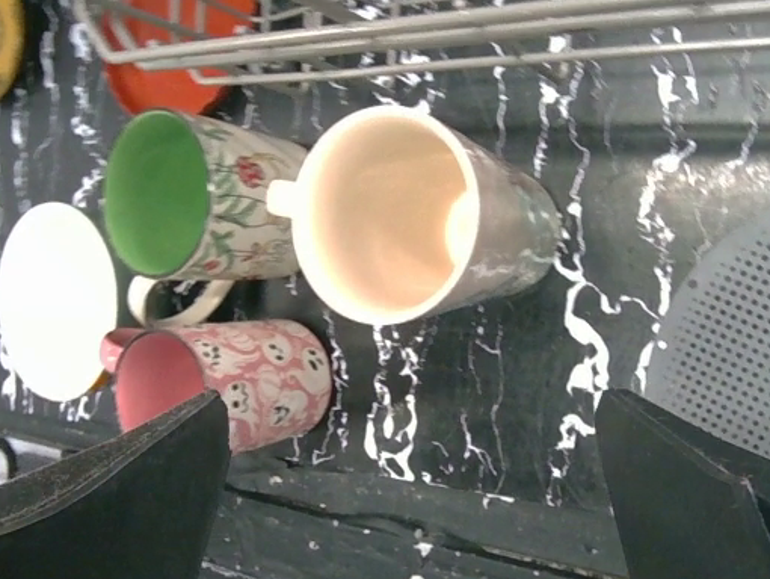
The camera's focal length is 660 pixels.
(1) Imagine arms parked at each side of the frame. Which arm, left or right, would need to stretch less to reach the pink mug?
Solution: left
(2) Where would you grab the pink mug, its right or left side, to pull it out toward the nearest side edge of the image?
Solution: left
